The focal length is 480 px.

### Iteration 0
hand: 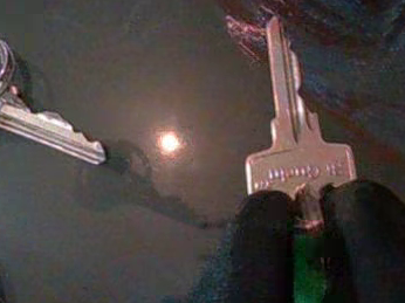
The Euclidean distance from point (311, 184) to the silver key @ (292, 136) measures 0.014 meters.
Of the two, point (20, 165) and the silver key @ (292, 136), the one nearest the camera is the silver key @ (292, 136).

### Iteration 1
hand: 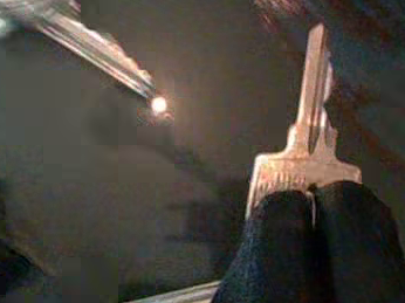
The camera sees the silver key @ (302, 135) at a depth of 0.107 meters.
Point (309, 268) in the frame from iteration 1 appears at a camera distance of 0.065 meters.
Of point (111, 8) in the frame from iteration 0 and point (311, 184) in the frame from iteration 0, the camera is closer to point (311, 184) in the frame from iteration 0.
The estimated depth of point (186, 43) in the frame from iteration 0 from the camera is 0.135 meters.
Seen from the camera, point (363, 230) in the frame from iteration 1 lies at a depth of 0.069 meters.
